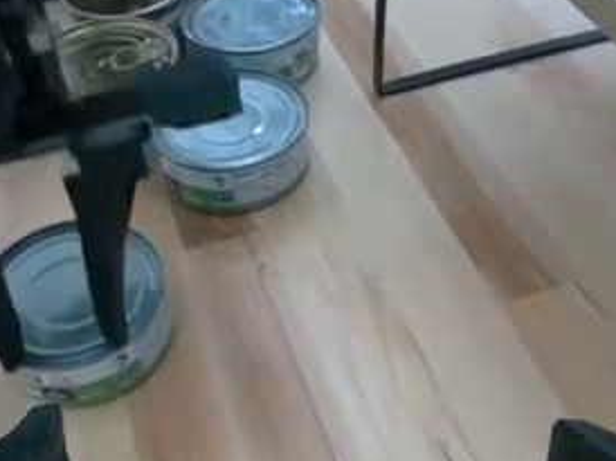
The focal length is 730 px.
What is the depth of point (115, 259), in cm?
27.6
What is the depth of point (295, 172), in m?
0.390
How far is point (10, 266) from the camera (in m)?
0.329
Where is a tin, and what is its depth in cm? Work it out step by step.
Location: (234, 160)
Edge pixels: (176, 194), (306, 106)
Span in the image = sqrt((306 - 176)**2 + (194 - 106)**2) = 157 px
Actual span ~ 8.4 cm
Distance = focal length * actual span / span in the image = 730 * 8.4 / 157 = 39.1 cm
